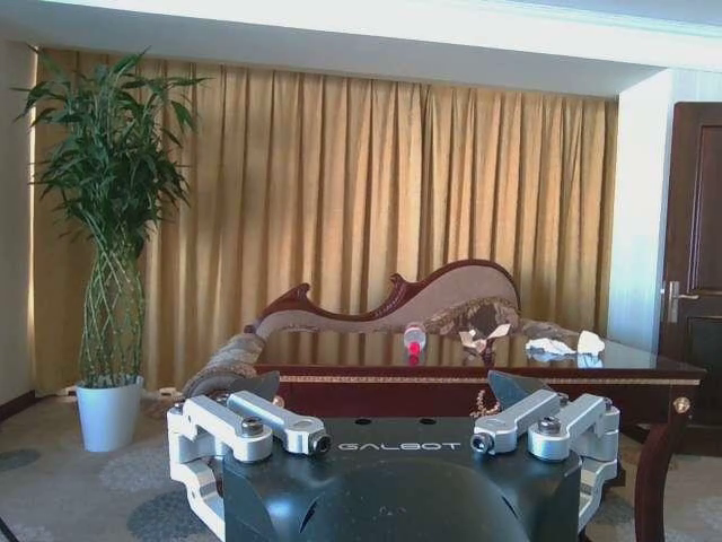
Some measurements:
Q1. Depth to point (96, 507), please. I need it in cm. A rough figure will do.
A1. 185 cm

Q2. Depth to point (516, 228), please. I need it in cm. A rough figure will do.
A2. 341 cm

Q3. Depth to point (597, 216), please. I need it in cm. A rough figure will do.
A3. 344 cm

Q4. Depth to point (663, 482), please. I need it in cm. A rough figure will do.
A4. 127 cm

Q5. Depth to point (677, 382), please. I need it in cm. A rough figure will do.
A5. 119 cm

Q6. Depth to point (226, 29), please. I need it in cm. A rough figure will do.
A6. 240 cm

